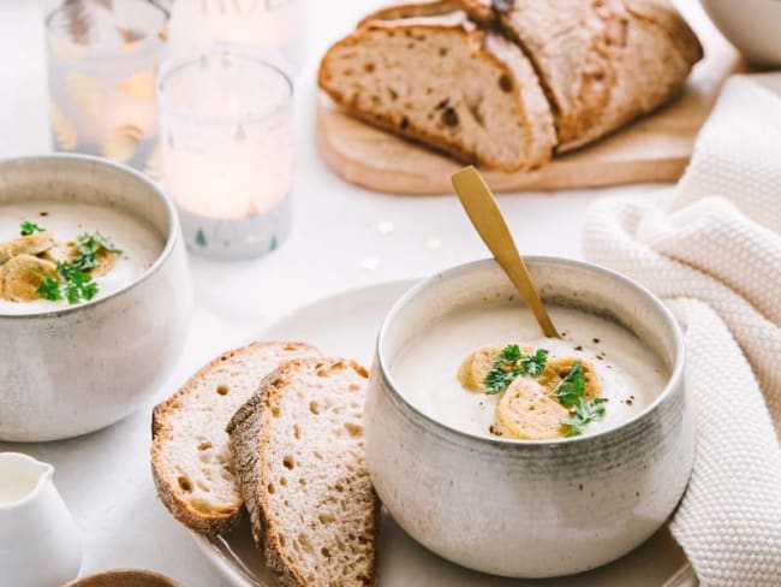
**Question:** depth check: the speckled stoneware bowl @ (518, 474) beyond the bread slice @ (443, 89)?
Options: Yes | No
**Answer:** No

**Question:** depth from camera for the spot at (109, 182)
Options: 88.7 centimetres | 133.2 centimetres | 59.1 centimetres
**Answer:** 88.7 centimetres

**Question:** camera to the spot at (546, 148) distance pls
Options: 40.3 centimetres | 64.4 centimetres | 103.0 centimetres | 25.2 centimetres
**Answer:** 103.0 centimetres

**Question:** Compute the depth of the spot at (546, 79) in camera coordinates.
Options: 57.0 centimetres | 102.7 centimetres
**Answer:** 102.7 centimetres

